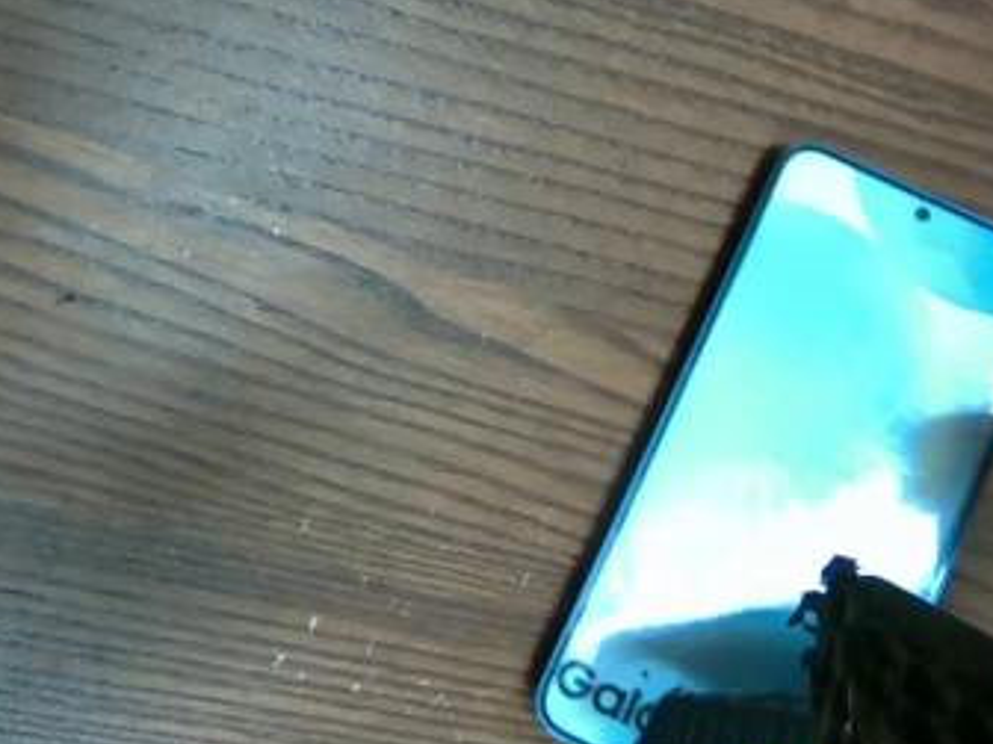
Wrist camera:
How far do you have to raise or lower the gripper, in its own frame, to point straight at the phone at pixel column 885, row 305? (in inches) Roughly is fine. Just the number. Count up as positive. -2
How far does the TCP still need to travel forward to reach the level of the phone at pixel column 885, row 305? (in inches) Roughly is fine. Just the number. 6
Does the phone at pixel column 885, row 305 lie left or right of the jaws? right
